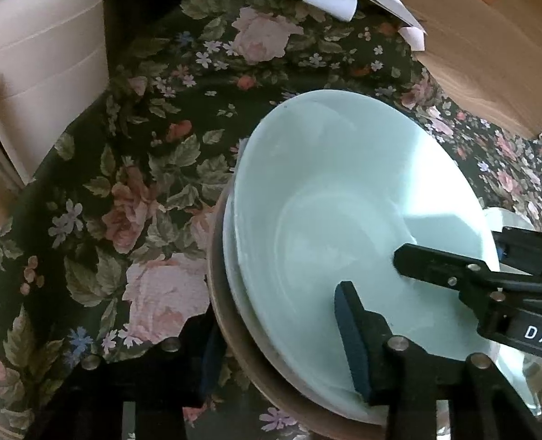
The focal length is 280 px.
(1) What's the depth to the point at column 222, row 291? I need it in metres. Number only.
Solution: 0.088
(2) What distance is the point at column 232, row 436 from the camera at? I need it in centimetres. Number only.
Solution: 11.5
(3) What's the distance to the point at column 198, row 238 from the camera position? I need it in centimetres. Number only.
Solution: 16.0
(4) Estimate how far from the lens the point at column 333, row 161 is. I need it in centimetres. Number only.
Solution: 14.1
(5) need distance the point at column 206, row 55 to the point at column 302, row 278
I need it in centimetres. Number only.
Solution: 21.1
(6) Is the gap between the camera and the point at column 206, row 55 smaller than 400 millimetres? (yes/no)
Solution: Yes.
